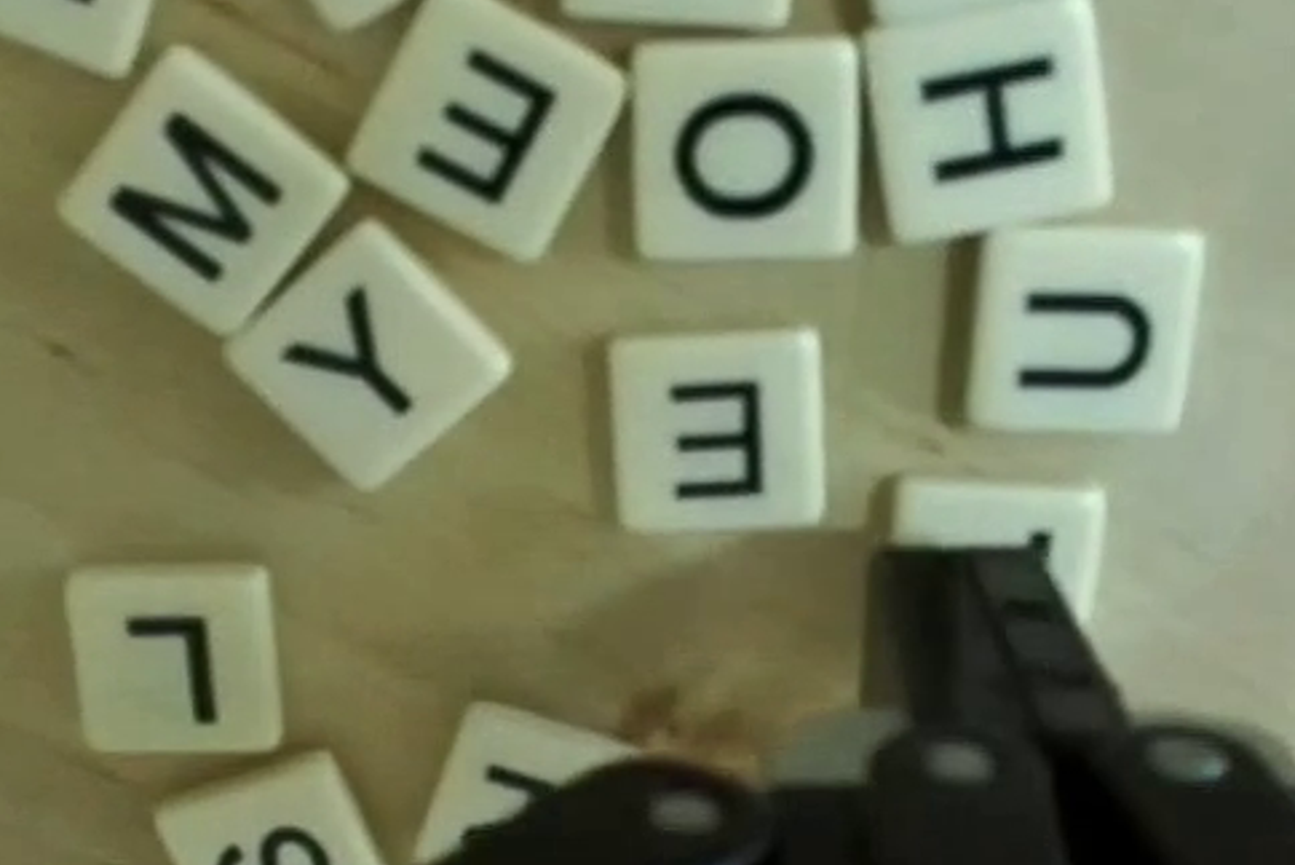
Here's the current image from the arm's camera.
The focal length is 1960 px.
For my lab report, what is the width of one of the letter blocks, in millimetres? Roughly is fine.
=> 19
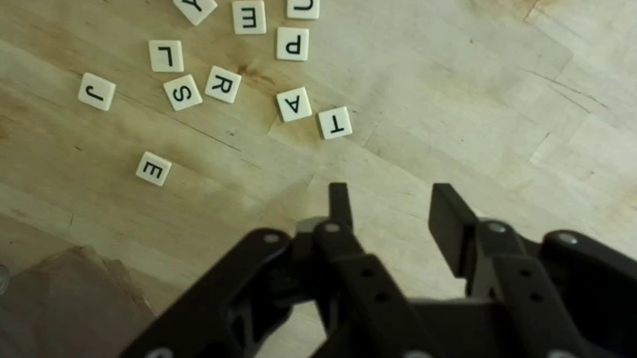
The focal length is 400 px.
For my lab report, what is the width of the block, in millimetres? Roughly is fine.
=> 19
